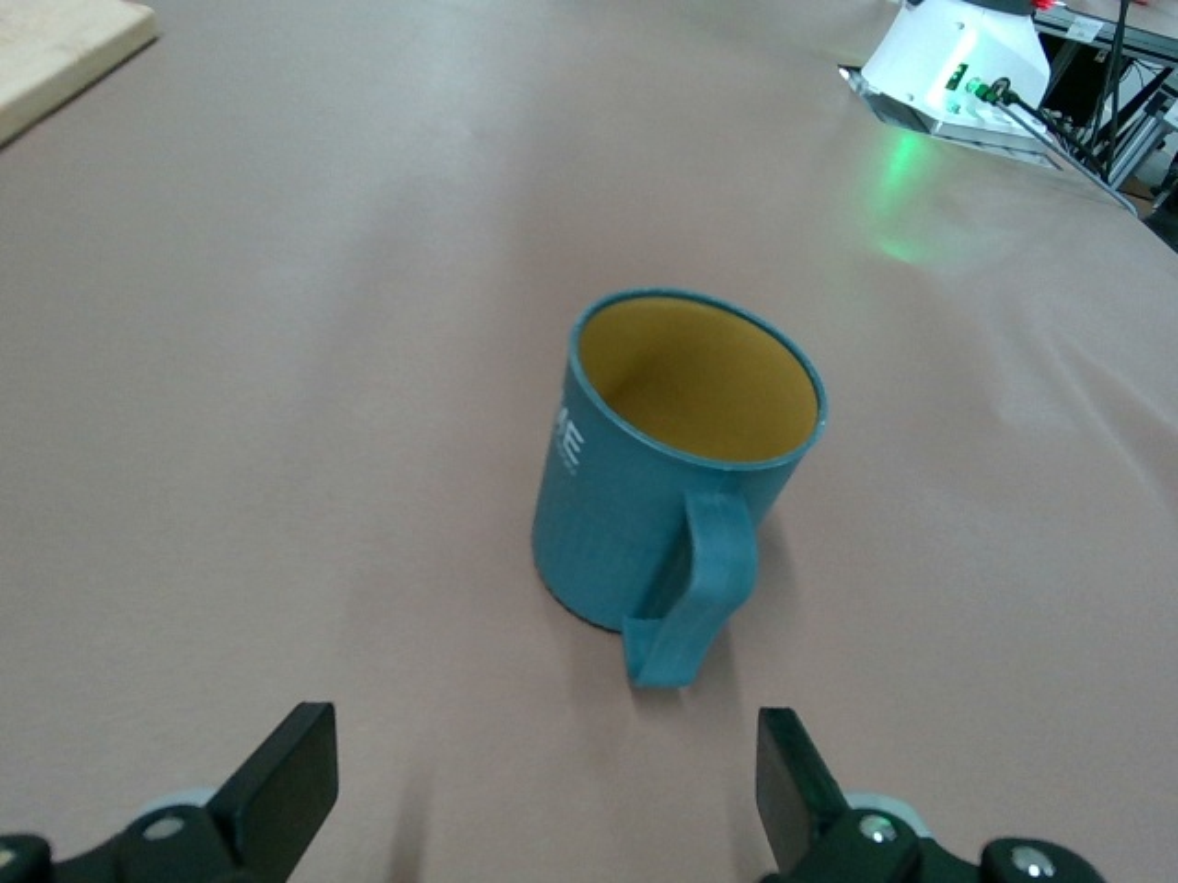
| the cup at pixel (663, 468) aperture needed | 3 inches |
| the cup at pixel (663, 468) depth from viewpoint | 8 inches |
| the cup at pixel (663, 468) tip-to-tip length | 5 inches |
